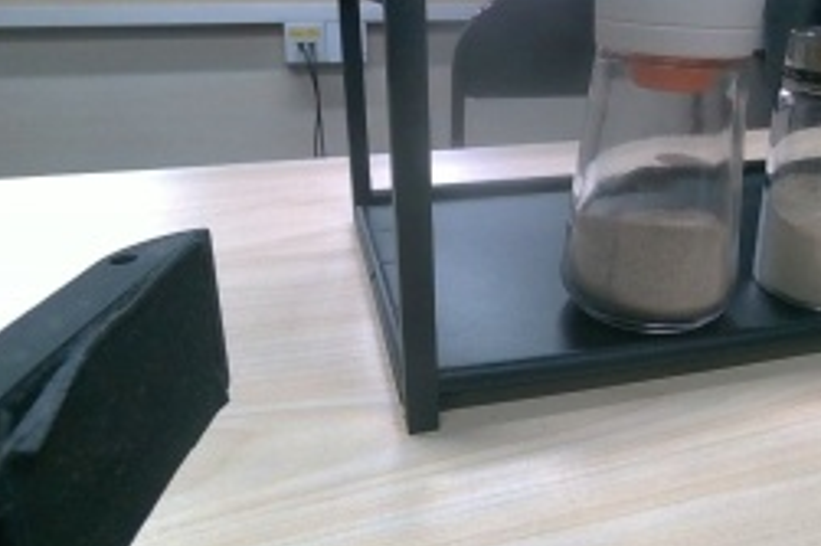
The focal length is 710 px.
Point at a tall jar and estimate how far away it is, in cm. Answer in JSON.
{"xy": [662, 142], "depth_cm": 30.6}
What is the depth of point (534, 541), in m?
0.22
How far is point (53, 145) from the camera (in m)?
1.48
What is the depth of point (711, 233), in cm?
31.8
